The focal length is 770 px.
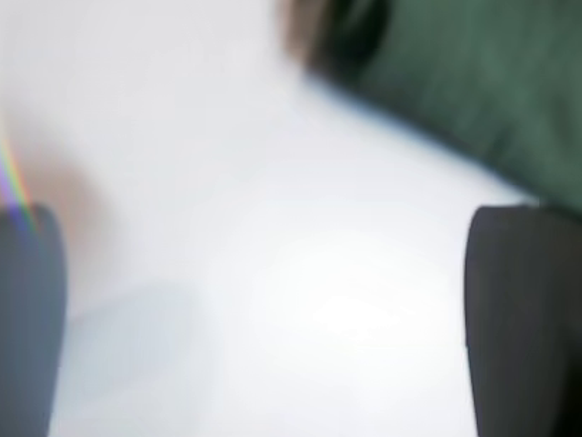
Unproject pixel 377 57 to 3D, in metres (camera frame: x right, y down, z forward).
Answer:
(0.019, -0.034, 0.171)

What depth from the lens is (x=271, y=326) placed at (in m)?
0.160

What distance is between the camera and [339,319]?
0.169m

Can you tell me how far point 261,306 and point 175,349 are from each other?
2.0 cm

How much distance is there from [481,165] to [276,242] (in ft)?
0.196

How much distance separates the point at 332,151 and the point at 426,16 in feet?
0.125

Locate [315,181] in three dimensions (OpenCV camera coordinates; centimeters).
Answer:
(0.5, -0.7, 16.5)

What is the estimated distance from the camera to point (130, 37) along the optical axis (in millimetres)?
144

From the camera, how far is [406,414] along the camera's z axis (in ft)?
0.587

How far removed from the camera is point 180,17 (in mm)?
149

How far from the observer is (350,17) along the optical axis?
169 millimetres

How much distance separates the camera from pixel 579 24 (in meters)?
0.209

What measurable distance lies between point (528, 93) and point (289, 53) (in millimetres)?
67

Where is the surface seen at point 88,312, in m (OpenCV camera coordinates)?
(-0.037, 0.017, 0.140)

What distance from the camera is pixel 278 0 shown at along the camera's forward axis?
16.1 centimetres

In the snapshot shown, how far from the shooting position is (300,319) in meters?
0.164

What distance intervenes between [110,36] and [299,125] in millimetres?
42

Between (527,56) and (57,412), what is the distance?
138 mm
